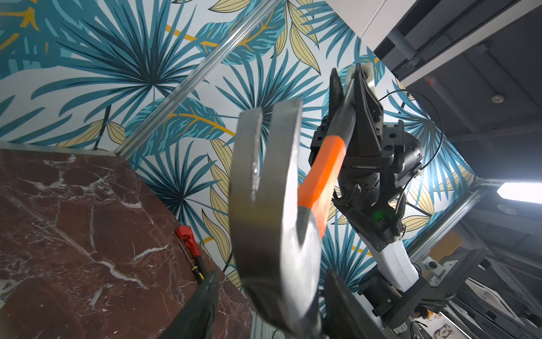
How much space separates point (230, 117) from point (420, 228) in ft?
2.71

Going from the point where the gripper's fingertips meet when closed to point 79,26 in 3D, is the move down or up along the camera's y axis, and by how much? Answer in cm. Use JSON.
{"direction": "up", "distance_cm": 31.1}

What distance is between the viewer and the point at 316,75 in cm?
71.8

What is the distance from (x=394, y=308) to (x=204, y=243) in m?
0.62

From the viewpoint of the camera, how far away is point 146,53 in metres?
0.52

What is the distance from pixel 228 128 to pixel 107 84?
35.9cm

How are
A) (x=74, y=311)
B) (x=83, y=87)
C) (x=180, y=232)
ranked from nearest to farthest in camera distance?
(x=74, y=311) < (x=83, y=87) < (x=180, y=232)

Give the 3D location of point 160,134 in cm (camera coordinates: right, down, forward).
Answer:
(-42.4, -12.3, 73.6)

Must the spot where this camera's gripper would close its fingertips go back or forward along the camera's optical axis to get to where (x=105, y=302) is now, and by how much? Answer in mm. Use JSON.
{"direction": "forward", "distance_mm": 245}

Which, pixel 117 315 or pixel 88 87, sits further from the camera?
pixel 88 87

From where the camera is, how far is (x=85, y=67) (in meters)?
0.43

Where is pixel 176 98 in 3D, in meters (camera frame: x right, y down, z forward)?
(-0.354, -0.248, 0.718)

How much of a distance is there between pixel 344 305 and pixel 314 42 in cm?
82.5

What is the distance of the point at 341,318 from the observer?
73mm

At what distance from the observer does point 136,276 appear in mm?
422

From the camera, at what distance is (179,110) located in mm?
734

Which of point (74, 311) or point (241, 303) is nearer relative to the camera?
point (74, 311)

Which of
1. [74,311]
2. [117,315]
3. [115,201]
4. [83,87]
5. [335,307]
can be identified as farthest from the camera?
[115,201]

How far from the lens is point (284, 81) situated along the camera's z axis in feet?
2.37

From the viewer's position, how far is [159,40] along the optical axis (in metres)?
0.52

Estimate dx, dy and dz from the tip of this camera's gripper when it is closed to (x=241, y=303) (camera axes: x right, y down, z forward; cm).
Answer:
(-10.0, 38.1, 55.5)

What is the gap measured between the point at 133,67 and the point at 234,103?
1.035 feet

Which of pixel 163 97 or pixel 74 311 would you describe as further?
pixel 163 97

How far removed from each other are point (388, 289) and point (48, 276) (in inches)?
25.16

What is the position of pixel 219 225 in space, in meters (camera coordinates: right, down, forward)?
(-0.198, 0.207, 0.737)

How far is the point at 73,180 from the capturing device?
460 millimetres

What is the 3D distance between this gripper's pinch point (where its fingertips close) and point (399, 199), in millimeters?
284
